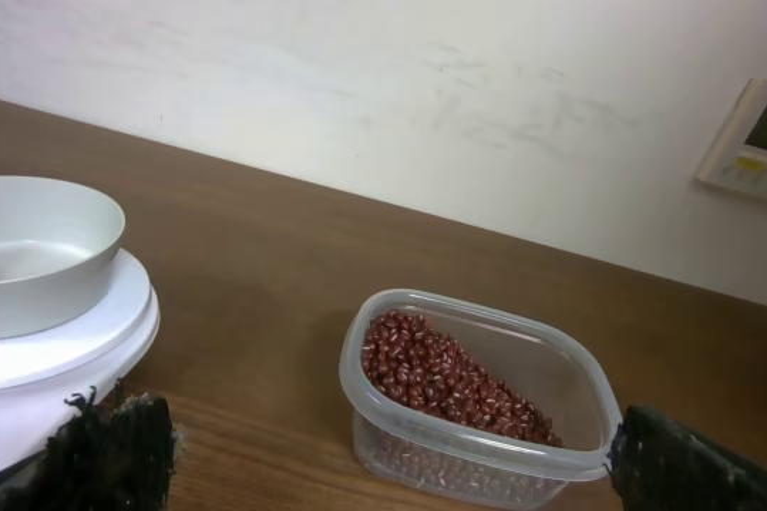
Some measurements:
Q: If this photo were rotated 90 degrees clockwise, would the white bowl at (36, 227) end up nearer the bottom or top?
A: top
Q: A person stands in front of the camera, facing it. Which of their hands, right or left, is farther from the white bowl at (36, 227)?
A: left
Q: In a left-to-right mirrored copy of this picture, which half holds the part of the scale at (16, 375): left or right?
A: right
